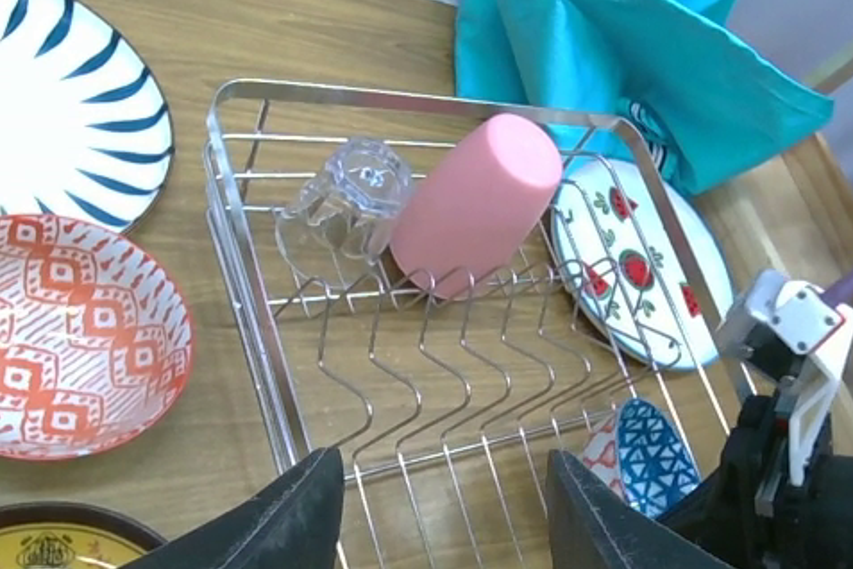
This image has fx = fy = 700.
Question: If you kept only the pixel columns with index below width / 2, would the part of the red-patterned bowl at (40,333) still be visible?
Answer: Yes.

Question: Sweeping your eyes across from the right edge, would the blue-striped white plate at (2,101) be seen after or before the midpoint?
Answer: After.

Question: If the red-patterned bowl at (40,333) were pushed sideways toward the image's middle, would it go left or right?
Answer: Right.

